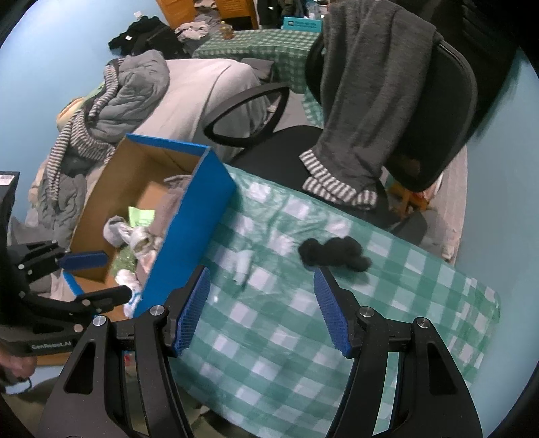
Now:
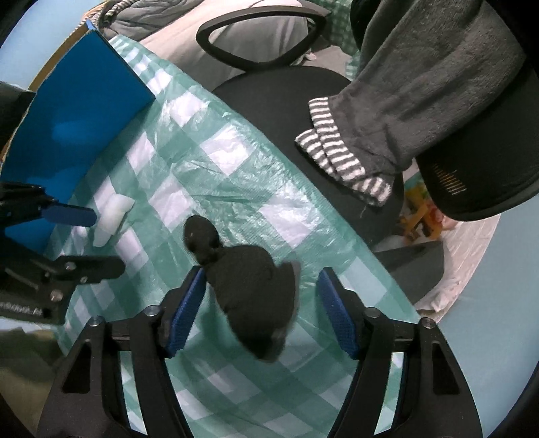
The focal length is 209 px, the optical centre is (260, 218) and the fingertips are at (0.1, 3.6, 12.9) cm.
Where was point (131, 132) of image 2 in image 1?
[229, 216]
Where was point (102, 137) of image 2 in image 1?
[211, 225]
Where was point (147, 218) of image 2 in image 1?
[269, 256]
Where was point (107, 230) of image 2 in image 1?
[243, 273]
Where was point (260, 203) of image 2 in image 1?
[323, 226]
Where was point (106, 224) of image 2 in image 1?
[241, 269]
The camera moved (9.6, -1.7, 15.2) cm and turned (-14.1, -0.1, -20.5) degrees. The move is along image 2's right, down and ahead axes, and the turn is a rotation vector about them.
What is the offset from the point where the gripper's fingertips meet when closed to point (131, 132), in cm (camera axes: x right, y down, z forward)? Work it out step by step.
Match in image 1: (229, 216)
Lens distortion: too large to triangulate
Estimated depth ≈ 16.9 cm
Right of the camera ≈ -13.2 cm
Down from the camera ≈ -8.7 cm
From the fingertips = (right, down, depth) − fingertips = (-13.2, -8.7, 16.9) − (0.1, 3.6, 12.9) = (-13.3, -12.3, 4.0) cm
If I closed now, would that point be between the fingertips? no
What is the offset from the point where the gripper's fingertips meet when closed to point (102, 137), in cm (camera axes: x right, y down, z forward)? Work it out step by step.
Match in image 1: (211, 225)
Lens distortion: too large to triangulate
Estimated depth ≈ 14.9 cm
Right of the camera ≈ -15.6 cm
Down from the camera ≈ -7.9 cm
From the fingertips = (right, down, depth) − fingertips = (-15.6, -7.9, 14.9) − (0.1, 3.6, 12.9) = (-15.7, -11.5, 2.0) cm
If I closed now, would that point be between the fingertips? no
